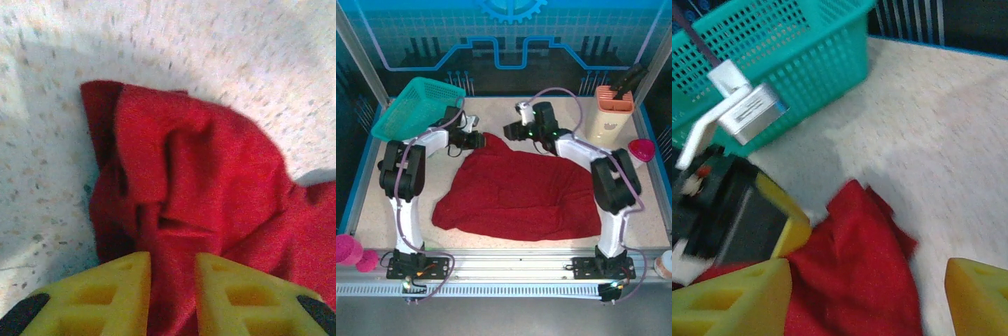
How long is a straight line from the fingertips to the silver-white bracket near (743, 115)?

around 13.2 cm

